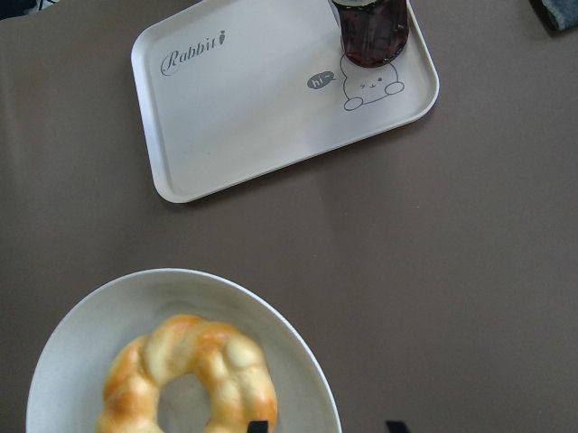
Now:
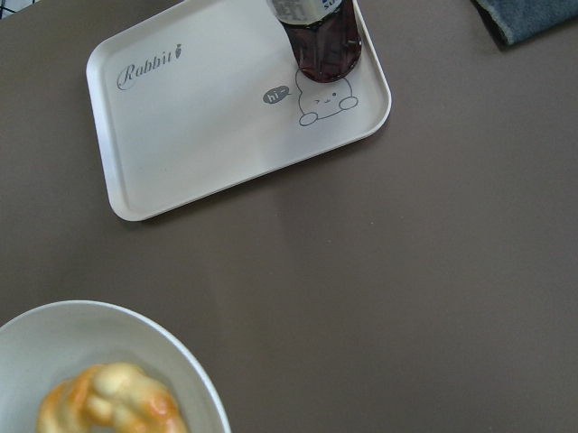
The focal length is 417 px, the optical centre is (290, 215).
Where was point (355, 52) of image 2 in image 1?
[402, 38]
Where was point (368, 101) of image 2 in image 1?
[414, 86]
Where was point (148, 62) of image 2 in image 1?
[192, 49]
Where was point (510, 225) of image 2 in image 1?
[559, 210]
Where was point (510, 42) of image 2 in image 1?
[561, 28]
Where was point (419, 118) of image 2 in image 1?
[466, 103]
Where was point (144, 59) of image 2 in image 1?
[187, 46]
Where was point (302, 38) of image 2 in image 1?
[352, 21]
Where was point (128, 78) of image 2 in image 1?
[172, 64]
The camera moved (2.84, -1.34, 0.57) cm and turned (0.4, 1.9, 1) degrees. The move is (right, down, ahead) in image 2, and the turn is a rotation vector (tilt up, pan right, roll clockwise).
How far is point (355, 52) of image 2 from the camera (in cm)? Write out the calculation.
Match in image 1: (402, 38)
Lens distortion: small
Corrected for the turn = (402, 38) rotated by (-0.4, -1.9, -1) degrees = (384, 41)
Shift in x = 384 - 355 = 29 px
Pixels from centre = 384 - 290 = 94 px
Depth = (focal length × move right - pixels from centre × move ahead) / shift = (417 × 2.84 - 94 × 0.57) / 29 = (1184.28 - 53.58) / 29 = 1130.7 / 29 = 39.0 cm
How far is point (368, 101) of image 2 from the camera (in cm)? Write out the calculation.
Match in image 1: (414, 86)
Lens distortion: small
Corrected for the turn = (414, 86) rotated by (-0.4, -1.9, -1) degrees = (397, 88)
Shift in x = 397 - 368 = 29 px
Pixels from centre = 397 - 290 = 107 px
Depth = (focal length × move right - pixels from centre × move ahead) / shift = (417 × 2.84 - 107 × 0.57) / 29 = (1184.28 - 60.99) / 29 = 1123.29 / 29 = 38.7 cm
